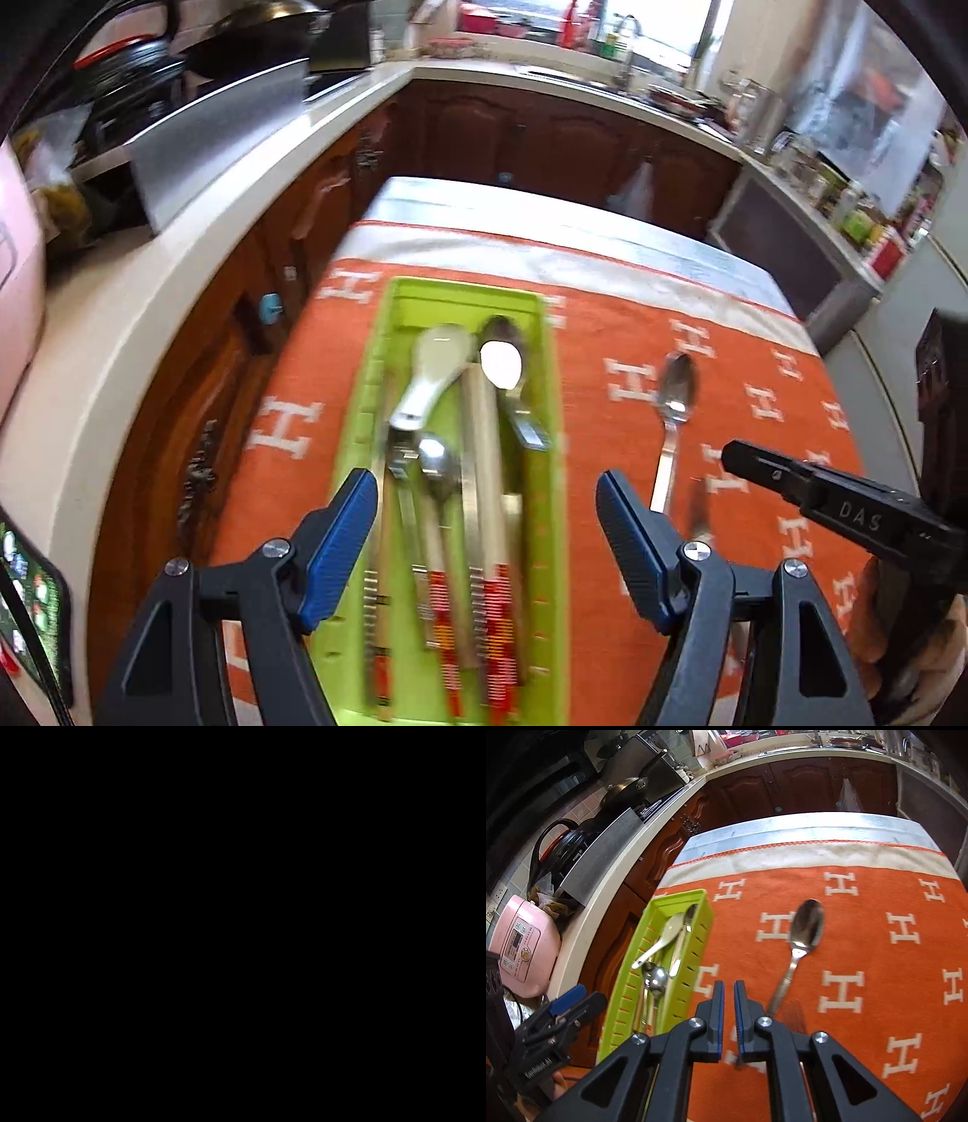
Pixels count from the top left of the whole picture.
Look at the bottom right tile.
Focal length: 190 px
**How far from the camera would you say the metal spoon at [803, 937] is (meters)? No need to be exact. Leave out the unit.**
0.19

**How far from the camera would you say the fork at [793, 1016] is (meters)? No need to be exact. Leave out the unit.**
0.17

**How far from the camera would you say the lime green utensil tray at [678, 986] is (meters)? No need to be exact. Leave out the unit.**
0.20

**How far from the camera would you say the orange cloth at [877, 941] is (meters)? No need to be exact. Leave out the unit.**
0.16

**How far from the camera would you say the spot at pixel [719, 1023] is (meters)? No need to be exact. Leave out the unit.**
0.08

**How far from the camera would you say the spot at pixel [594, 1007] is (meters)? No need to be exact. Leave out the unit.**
0.12

